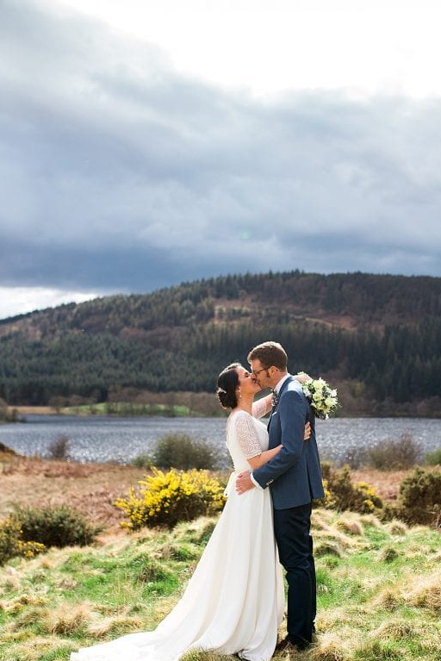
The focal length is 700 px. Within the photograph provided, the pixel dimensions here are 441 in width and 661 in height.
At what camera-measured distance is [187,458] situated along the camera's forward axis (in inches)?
1263

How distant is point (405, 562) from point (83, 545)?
25.2ft

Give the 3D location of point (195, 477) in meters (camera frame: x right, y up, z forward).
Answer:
(-0.57, -3.35, 15.74)

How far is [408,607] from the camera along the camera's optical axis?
7045 millimetres

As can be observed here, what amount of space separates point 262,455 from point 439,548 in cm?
548

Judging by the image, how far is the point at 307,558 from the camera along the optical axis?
6184mm

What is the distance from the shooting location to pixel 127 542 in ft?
42.5

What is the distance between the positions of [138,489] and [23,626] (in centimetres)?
1544

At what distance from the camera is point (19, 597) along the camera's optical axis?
30.8ft

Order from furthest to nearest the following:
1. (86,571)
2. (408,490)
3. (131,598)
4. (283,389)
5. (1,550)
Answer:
(408,490)
(1,550)
(86,571)
(131,598)
(283,389)

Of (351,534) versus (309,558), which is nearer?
(309,558)

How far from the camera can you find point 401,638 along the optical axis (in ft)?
20.4

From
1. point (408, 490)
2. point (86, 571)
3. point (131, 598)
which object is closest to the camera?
point (131, 598)

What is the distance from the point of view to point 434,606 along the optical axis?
6795mm

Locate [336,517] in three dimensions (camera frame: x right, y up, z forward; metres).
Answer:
(2.30, -3.73, 13.70)

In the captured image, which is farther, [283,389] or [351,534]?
[351,534]

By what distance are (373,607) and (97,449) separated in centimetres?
4926

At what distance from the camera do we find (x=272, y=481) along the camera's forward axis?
6198 mm

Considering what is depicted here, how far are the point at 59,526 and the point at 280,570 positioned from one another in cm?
958

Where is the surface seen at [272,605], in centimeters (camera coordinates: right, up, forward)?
(47, -249, 622)

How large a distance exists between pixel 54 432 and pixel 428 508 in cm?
6534

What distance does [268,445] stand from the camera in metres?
6.39

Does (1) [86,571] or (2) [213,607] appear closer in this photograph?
(2) [213,607]
